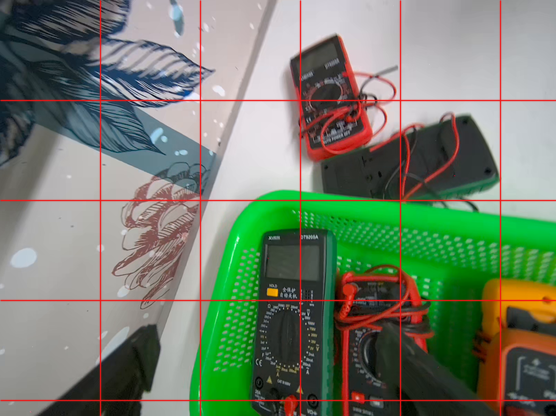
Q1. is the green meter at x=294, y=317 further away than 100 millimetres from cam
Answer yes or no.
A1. yes

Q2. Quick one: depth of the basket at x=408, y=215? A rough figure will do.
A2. The basket at x=408, y=215 sits about 201 millimetres away.

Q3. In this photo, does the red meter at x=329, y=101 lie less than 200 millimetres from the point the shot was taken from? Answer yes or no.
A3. no

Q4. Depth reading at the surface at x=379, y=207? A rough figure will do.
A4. The depth is 211 millimetres.

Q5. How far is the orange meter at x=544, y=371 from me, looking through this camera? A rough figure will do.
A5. Looks like 156 millimetres.

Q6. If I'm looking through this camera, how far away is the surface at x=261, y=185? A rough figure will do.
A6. Estimated at 391 millimetres.

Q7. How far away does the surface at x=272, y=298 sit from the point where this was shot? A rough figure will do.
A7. The surface at x=272, y=298 sits about 253 millimetres away.

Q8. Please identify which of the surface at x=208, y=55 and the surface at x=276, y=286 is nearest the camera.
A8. That's the surface at x=276, y=286.

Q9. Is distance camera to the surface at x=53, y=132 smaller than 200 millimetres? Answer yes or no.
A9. no

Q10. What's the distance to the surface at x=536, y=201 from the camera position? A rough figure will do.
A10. I'd estimate 244 millimetres.

